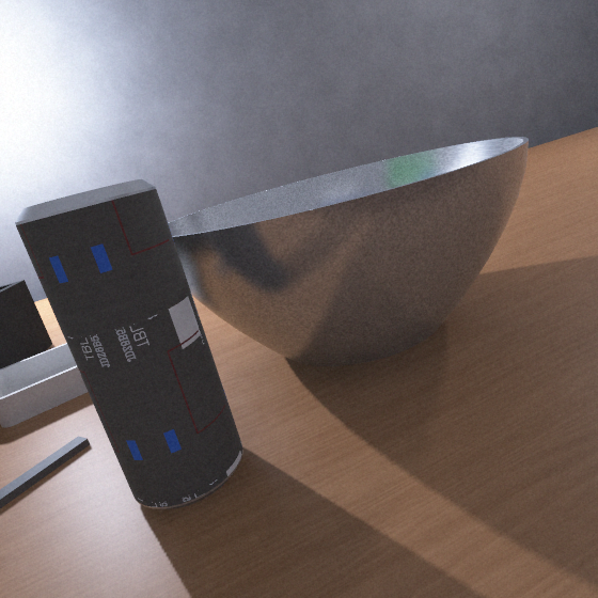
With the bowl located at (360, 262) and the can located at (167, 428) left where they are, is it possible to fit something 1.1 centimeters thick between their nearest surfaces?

yes

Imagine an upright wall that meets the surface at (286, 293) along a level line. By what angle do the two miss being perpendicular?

63°

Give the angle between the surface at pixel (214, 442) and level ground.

90°

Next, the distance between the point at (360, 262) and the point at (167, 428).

10.8 centimeters

